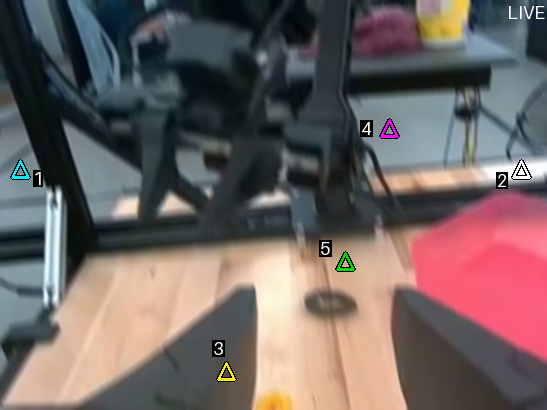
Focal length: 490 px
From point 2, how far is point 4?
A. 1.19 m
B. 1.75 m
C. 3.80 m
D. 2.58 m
D.
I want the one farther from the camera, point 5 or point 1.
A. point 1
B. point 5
A.
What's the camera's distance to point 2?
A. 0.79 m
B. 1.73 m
A.
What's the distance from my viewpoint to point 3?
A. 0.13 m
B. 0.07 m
B.
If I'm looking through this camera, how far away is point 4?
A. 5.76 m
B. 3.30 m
B.
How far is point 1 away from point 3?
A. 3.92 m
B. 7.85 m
A.
